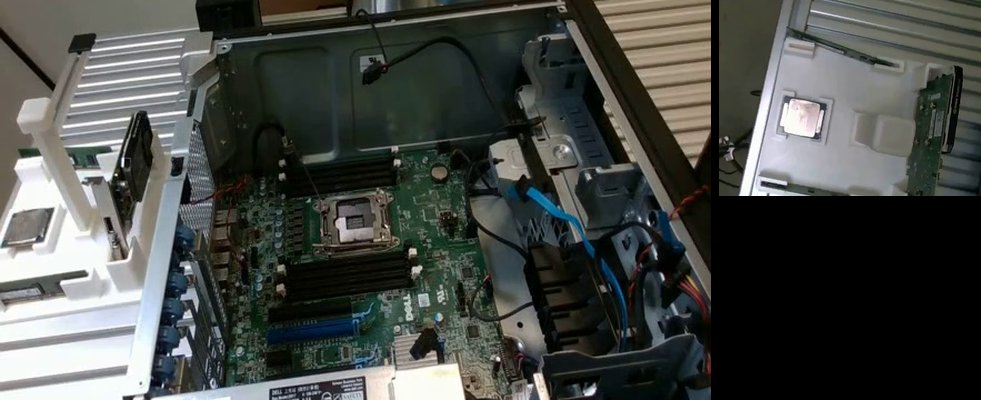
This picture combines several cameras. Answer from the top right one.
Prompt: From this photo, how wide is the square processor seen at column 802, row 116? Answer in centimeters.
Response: 5.3 cm

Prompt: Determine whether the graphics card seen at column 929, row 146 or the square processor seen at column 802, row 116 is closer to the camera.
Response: the graphics card

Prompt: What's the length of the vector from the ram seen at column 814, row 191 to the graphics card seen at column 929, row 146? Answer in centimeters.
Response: 14.1 cm

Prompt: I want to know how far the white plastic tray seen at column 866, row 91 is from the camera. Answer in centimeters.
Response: 34.3 cm

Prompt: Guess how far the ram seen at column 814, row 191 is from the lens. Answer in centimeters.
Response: 32.5 cm

